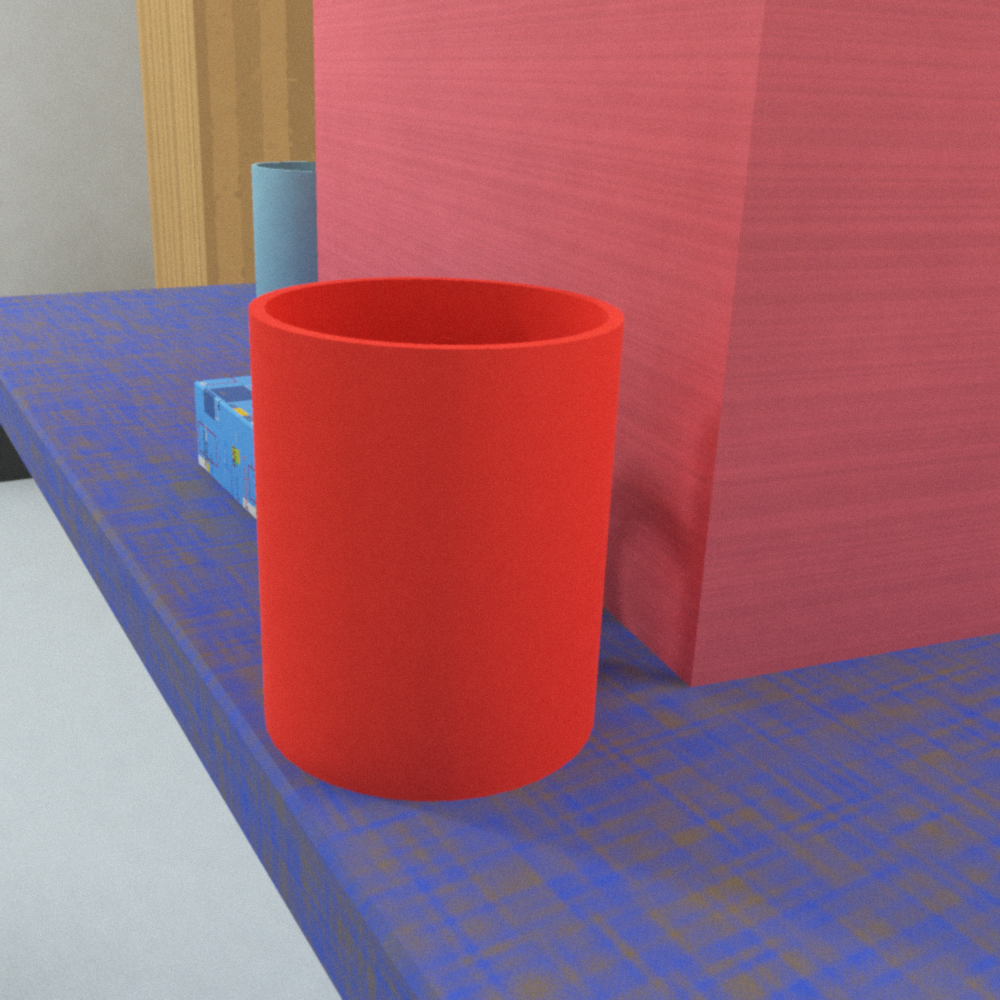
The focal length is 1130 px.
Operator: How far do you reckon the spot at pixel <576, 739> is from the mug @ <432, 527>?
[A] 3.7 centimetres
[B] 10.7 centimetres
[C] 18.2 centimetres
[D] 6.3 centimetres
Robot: D
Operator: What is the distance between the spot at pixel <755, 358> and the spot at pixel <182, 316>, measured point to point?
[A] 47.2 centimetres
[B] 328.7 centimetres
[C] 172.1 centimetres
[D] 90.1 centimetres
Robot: A
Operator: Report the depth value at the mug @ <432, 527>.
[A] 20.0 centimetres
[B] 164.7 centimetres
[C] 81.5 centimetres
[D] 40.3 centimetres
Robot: A
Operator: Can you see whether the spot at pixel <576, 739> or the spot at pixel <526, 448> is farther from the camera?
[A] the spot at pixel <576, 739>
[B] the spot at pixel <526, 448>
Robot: A
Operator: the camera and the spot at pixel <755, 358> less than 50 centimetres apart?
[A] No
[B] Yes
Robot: B
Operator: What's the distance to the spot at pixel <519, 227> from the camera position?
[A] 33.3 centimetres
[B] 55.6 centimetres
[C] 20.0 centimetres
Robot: A
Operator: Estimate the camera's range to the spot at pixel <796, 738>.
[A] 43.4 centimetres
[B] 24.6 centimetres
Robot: B
